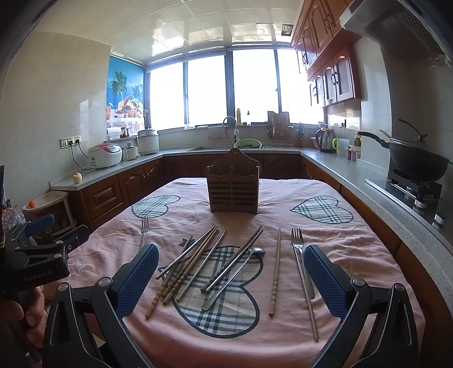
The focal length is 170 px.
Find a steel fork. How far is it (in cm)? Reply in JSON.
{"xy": [301, 247], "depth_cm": 34.0}
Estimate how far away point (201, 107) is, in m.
2.288
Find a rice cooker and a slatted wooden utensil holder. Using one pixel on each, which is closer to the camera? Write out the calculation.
Rice cooker: pixel (105, 154), depth ≈ 118.2 cm
Slatted wooden utensil holder: pixel (233, 185), depth ≈ 49.6 cm
Depths: 49.6 < 118.2
Closer: slatted wooden utensil holder
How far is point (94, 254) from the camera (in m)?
0.312
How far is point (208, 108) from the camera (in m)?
2.275
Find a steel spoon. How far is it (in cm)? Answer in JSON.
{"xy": [256, 250], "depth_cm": 33.6}
